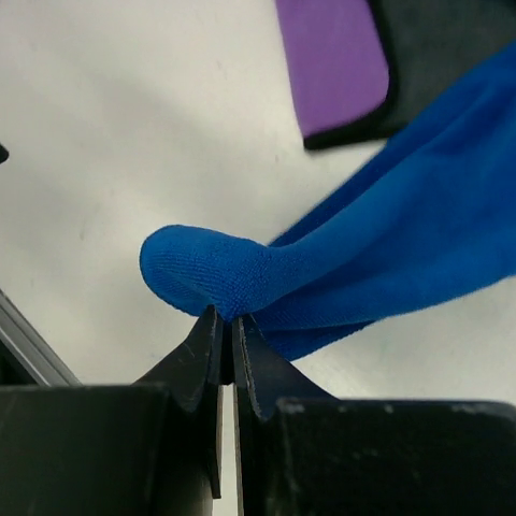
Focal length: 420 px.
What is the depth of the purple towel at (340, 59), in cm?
32.6
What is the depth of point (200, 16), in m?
0.38
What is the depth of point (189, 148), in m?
0.38
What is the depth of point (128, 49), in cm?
40.9
